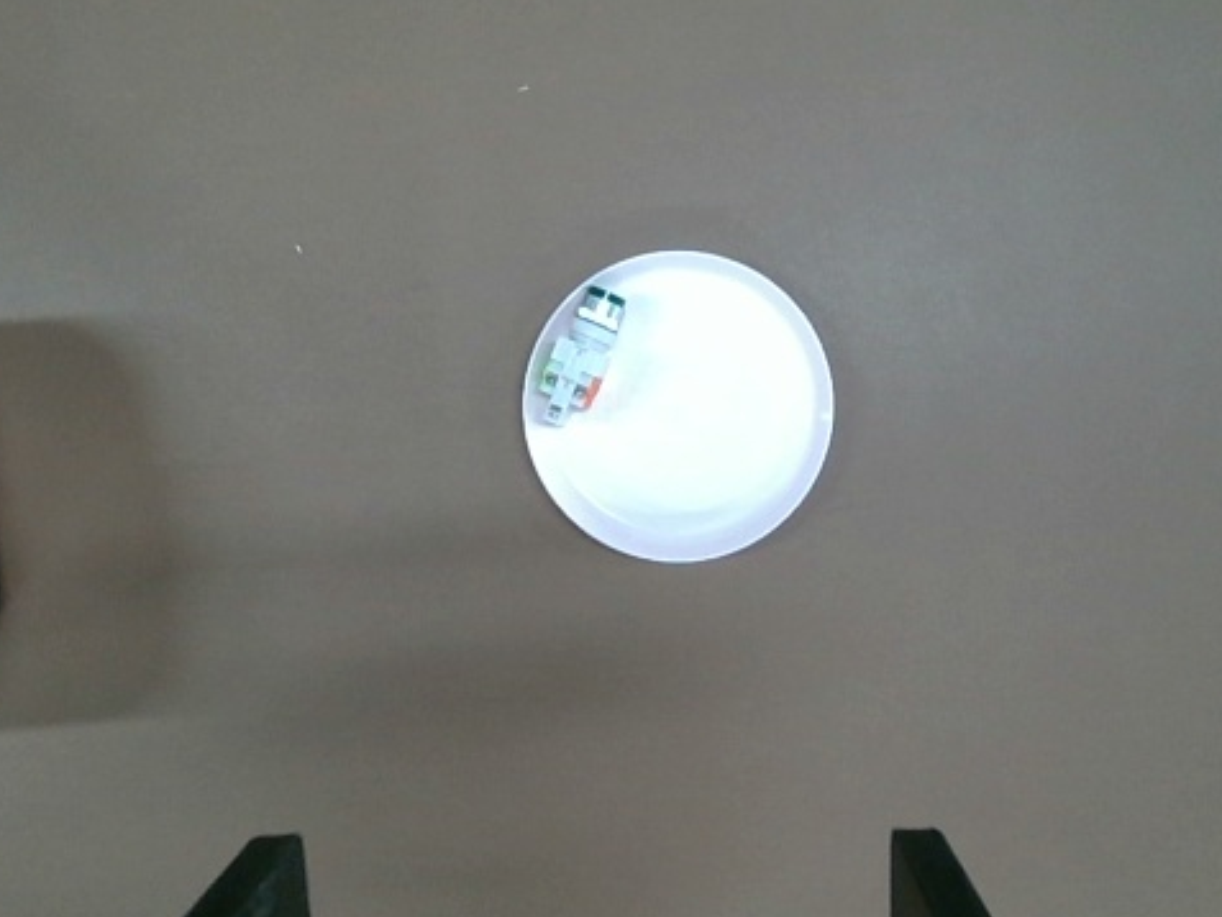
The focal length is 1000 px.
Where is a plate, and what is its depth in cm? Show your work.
Pixel: (695, 454)
Edge pixels: (677, 252), (677, 562)
Size in the image = 562 − 252 = 310 px
Actual size ≈ 18.5 cm
Distance = focal length × actual size ÷ size in the image = 1000 × 18.5 ÷ 310 = 59.7 cm
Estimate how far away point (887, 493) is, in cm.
60.6
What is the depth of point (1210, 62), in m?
0.575
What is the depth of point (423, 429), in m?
0.612
